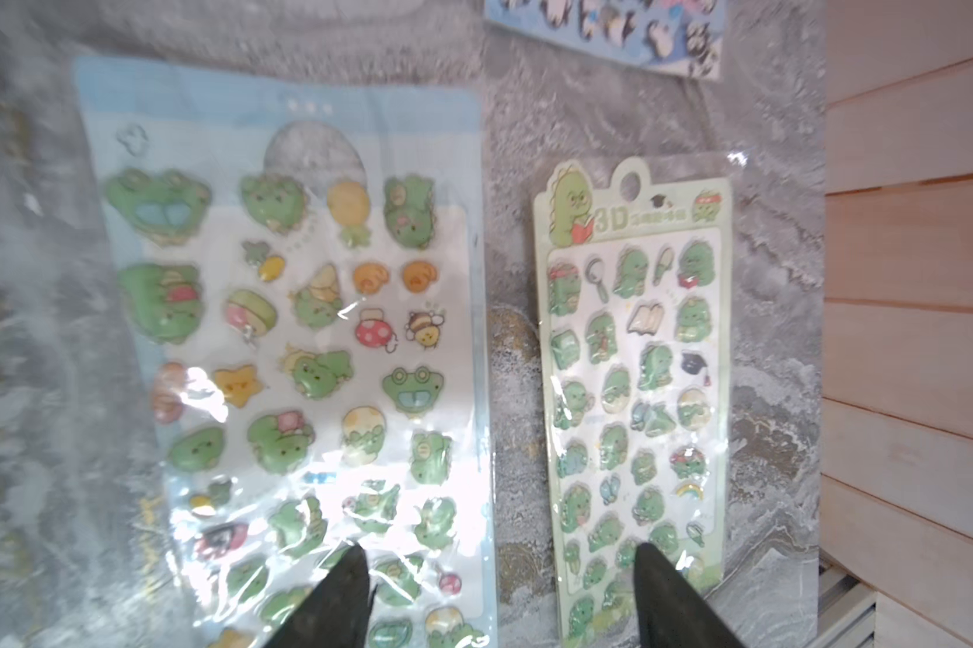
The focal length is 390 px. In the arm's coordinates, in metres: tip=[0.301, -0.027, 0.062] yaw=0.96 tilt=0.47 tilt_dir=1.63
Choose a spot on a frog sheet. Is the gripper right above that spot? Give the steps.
Frog sheet: at (293, 363)
Spot straight below the gripper: (452, 464)
Gap right in the picture ≈ -0.049 m
Gap up in the picture ≈ 0.040 m
Picture right, in the arm's axes = (cos(yaw), sin(yaw)) = (cos(0.96), sin(0.96)) = (0.574, 0.819)
Picture up, in the arm's axes = (-sin(yaw), cos(yaw)) = (-0.819, 0.574)
Move = gap right * picture right + gap up * picture up = -0.049 * (0.574, 0.819) + 0.040 * (-0.819, 0.574) = (-0.061, -0.017) m
Goal = tip + move = (0.301, -0.027) + (-0.061, -0.017) = (0.240, -0.044) m
Distance to move = sqrt((-0.061)^2 + (-0.017)^2) = 0.063 m
Lined up (within 0.02 m)? 0.063 >= 0.02, so no
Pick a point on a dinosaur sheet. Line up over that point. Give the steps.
Dinosaur sheet: at (634, 395)
Spot straight below the gripper: (452, 464)
Gap right in the picture ≈ 0.082 m
Gap up in the picture ≈ 0.016 m
Picture right, in the arm's axes = (cos(yaw), sin(yaw)) = (cos(0.96), sin(0.96)) = (0.574, 0.819)
Picture up, in the arm's axes = (-sin(yaw), cos(yaw)) = (-0.819, 0.574)
Move = gap right * picture right + gap up * picture up = 0.082 * (0.574, 0.819) + 0.016 * (-0.819, 0.574) = (0.034, 0.076) m
Goal = tip + move = (0.301, -0.027) + (0.034, 0.076) = (0.335, 0.049) m
Distance to move = sqrt(0.034^2 + 0.076^2) = 0.083 m
Lined up to begin with (within 0.02 m)? 0.083 >= 0.02, so no
